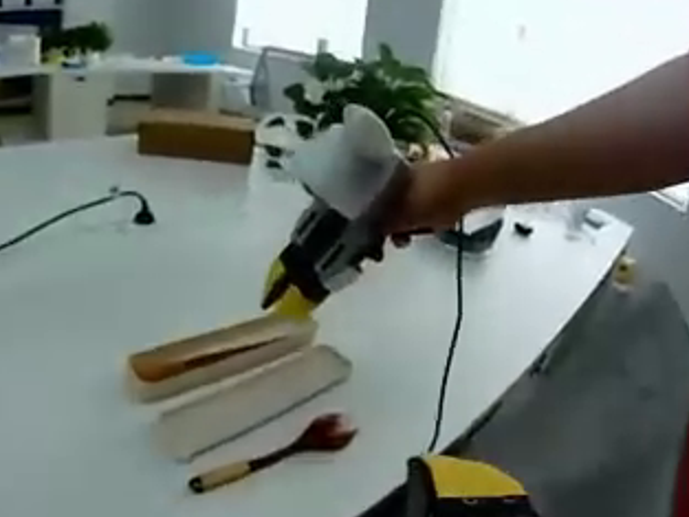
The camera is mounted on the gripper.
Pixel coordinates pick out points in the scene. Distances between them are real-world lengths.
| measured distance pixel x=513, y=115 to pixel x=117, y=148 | 2342 mm. |
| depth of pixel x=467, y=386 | 565 mm. |
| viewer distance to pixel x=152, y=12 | 5057 mm. |
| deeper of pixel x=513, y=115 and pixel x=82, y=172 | Pixel x=513, y=115. |
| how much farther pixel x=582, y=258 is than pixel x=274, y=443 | 733 mm. |
